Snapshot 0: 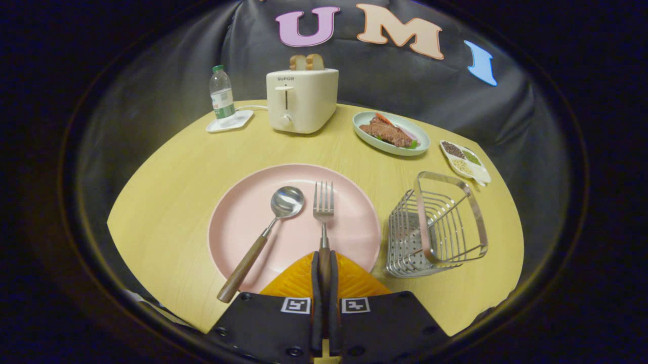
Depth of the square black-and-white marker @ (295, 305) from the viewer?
5.9 centimeters
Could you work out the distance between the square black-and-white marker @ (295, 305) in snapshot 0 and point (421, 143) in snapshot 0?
44.1 centimeters
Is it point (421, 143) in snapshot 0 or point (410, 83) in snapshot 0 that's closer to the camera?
point (421, 143) in snapshot 0
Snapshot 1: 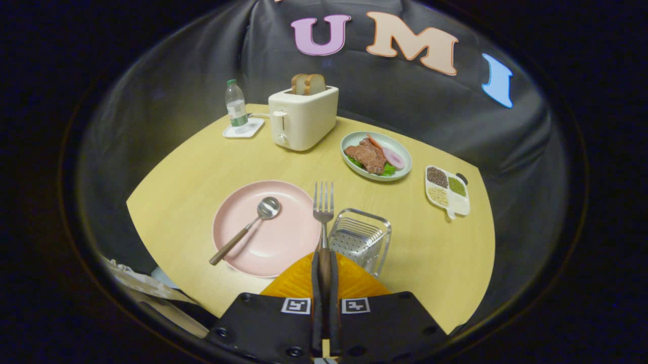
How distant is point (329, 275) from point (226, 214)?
27.0 centimeters
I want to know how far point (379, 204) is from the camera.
34.2 centimeters
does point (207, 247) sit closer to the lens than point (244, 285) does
nope
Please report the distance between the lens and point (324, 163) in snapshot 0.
29.3 centimeters
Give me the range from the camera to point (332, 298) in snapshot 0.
7.2 centimeters
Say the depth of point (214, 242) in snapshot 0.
15.1 centimeters
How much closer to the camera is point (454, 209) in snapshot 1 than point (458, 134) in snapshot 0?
21.4 centimeters
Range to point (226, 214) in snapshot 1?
28.1 centimeters
